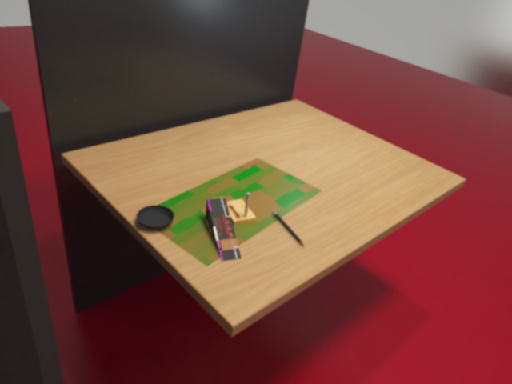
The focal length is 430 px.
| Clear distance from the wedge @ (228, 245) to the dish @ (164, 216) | 7.3 centimeters |
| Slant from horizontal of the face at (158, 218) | 0° |
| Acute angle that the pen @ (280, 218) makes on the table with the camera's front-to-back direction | 33° |
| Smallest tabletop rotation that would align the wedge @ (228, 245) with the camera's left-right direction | 72° |
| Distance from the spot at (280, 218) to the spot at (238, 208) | 10.5 centimeters |
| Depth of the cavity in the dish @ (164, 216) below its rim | 1.4 centimeters |
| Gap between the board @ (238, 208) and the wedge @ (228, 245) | 0.9 centimeters |
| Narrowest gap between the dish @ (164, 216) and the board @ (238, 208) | 12.5 centimeters |
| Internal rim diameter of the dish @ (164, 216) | 7.8 centimeters |
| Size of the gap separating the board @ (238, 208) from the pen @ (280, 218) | 5.3 centimeters |
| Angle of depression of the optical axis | 32° |
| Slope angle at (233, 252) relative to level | 20° |
